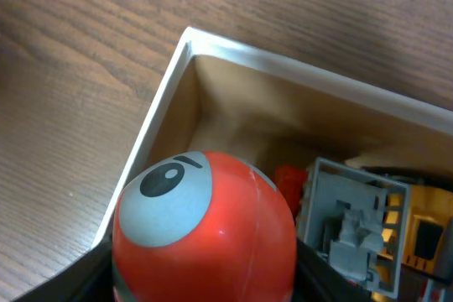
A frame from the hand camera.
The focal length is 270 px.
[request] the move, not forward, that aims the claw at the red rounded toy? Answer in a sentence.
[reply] The horizontal and vertical correction to target the red rounded toy is 0.0 in to the right and 1.0 in up.
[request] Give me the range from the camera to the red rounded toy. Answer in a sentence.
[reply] The z-distance from the camera to the red rounded toy is 2.5 in.
